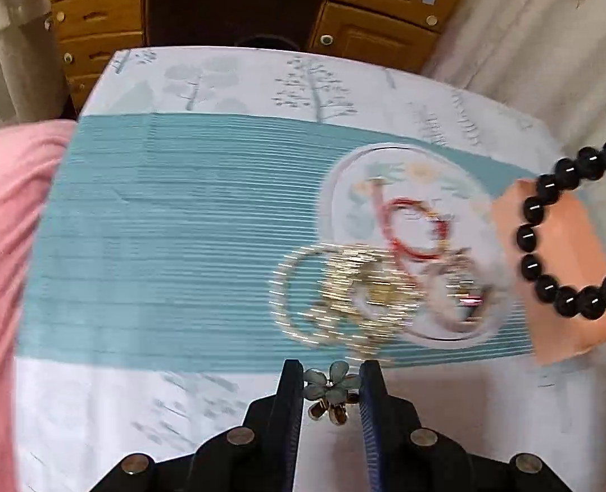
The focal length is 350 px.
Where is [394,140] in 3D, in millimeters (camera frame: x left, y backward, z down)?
(-92, -336, -110)

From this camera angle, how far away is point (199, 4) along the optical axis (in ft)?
2.95

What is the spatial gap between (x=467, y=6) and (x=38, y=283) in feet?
3.39

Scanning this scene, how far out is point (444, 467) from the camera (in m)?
0.06

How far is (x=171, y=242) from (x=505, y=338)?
279 millimetres

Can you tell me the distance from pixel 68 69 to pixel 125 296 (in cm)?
114.6

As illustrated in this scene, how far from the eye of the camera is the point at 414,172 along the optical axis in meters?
0.32

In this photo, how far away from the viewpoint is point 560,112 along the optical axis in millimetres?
478

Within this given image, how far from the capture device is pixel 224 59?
0.35 meters

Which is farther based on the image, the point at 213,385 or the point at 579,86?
the point at 579,86

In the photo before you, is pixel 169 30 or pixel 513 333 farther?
pixel 169 30

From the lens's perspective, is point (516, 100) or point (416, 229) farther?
point (516, 100)

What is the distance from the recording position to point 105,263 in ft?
0.72

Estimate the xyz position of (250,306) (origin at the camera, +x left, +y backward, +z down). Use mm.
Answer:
(35, -226, 40)

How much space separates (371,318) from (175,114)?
0.25m

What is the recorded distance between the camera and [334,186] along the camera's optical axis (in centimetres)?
28.8

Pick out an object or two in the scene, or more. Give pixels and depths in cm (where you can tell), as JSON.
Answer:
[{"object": "small pale-blue flower hair clip", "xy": [331, 388], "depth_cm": 12.5}, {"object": "white curtain", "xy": [580, 45]}, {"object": "table", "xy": [193, 236], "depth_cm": 24.2}, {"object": "peach tray", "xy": [561, 272], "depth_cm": 30.5}, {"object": "bracelet", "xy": [580, 233]}]

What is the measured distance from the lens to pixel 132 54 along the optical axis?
0.34 meters
